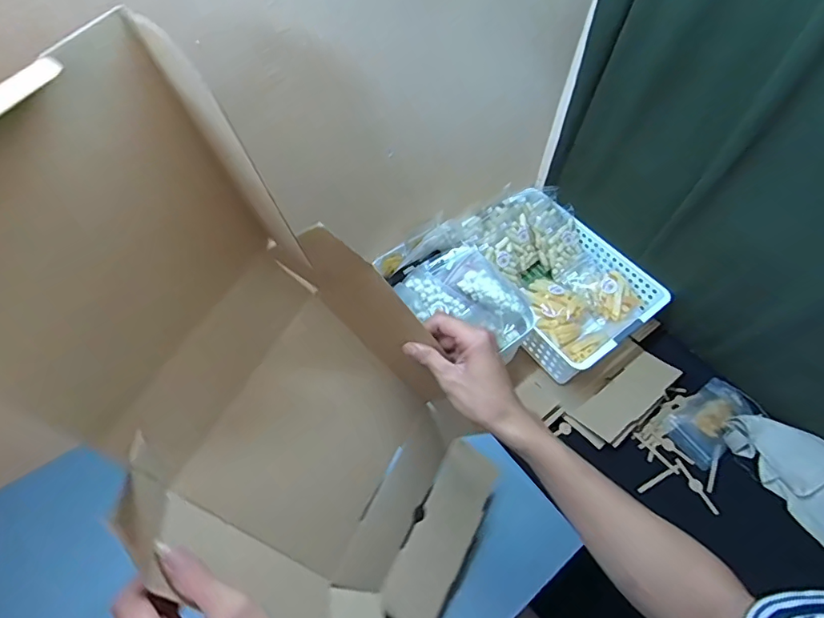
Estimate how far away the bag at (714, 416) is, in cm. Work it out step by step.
Edge pixels: (735, 387), (682, 454)
Actual span: about 14.3 cm
Apparent span = sqrt((735 - 682)^2 + (454 - 387)^2) = 85 px
Focal length: about 490 px
Depth = focal length * actual span / apparent span = 490 * 14.3 / 85 = 82.4 cm
